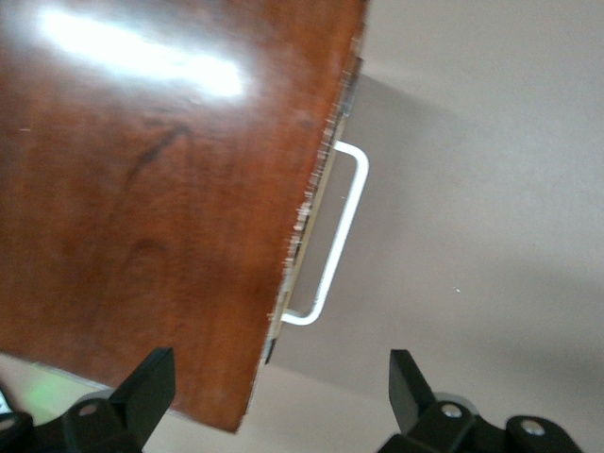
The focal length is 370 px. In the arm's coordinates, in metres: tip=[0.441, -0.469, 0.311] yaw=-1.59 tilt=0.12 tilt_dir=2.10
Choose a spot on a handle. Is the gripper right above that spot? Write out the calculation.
Handle: at (290, 316)
Spot straight below the gripper: (323, 240)
Offset right in the image ≈ -0.021 m
Offset up in the image ≈ -0.042 m
Image right, in the arm's axes = (cos(yaw), sin(yaw)) = (cos(-1.59), sin(-1.59)) = (-0.019, -1.000)
Image up, in the arm's axes = (-sin(yaw), cos(yaw)) = (1.000, -0.019)
Move = offset right · image right + offset up · image up = -0.021 · (-0.019, -1.000) + (-0.042) · (1.000, -0.019) = (-0.042, 0.022) m
Target = tip + move = (0.441, -0.469) + (-0.042, 0.022) = (0.399, -0.447) m
Length of the move = √((-0.042)² + 0.022²) = 0.047 m
Lined up (within 0.02 m)? 0.047 ≥ 0.02, so no
